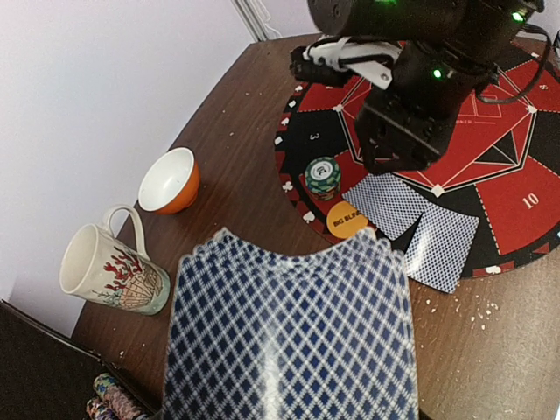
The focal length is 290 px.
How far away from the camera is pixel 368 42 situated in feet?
0.586

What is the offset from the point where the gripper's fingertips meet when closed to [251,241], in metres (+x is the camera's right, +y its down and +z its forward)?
(-0.048, -0.023, 0.278)

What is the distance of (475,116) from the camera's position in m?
0.321

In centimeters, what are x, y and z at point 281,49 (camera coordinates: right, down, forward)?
(-1.7, -38.8, 60.1)

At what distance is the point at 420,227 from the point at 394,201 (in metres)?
0.044

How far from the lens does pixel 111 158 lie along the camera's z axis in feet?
1.592

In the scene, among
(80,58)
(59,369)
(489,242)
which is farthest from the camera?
(80,58)

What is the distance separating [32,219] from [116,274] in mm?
257

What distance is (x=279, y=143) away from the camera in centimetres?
43.8

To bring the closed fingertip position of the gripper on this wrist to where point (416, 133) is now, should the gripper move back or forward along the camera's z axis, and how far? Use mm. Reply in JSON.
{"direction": "forward", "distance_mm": 83}

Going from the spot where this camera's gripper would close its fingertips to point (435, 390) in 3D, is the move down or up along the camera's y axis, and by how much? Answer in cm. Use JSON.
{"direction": "down", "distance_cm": 10.3}

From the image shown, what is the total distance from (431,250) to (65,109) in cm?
58.7

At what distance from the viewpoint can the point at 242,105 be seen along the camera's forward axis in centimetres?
53.7

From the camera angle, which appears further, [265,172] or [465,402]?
[265,172]

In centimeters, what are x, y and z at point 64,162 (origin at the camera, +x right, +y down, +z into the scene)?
(-39.4, -9.9, 40.7)

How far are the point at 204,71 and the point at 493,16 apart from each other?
0.642 m

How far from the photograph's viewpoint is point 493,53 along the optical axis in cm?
12.1

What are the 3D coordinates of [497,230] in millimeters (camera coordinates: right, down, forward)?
(215, 12, 252)

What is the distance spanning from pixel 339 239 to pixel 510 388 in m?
0.239

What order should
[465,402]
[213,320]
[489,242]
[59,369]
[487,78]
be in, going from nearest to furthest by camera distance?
[213,320] → [487,78] → [465,402] → [489,242] → [59,369]

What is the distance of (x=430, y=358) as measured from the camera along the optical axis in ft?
0.752

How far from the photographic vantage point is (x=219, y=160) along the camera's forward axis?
481 millimetres

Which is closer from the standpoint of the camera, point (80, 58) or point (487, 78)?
point (487, 78)

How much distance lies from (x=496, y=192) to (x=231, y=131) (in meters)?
0.429

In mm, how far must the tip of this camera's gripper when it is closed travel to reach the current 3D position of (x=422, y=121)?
173

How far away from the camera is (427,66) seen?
0.148 m

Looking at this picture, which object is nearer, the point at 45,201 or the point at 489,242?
the point at 489,242
